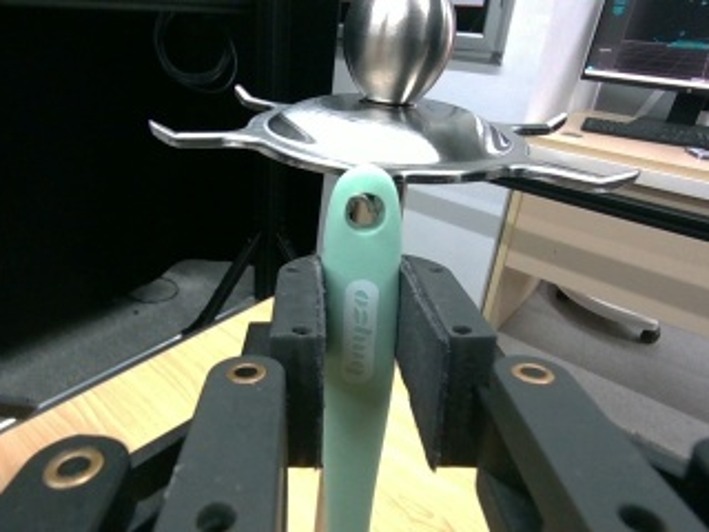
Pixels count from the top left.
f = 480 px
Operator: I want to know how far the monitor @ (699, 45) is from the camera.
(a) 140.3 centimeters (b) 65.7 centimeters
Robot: a
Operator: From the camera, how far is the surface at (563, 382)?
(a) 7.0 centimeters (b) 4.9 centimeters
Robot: a
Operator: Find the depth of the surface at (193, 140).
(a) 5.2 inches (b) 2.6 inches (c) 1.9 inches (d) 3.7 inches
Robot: a
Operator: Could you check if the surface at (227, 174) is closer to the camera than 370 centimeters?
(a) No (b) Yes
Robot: b
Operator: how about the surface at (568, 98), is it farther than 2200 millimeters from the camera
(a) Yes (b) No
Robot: b
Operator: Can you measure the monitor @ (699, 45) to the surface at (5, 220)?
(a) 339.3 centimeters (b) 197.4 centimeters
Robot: b
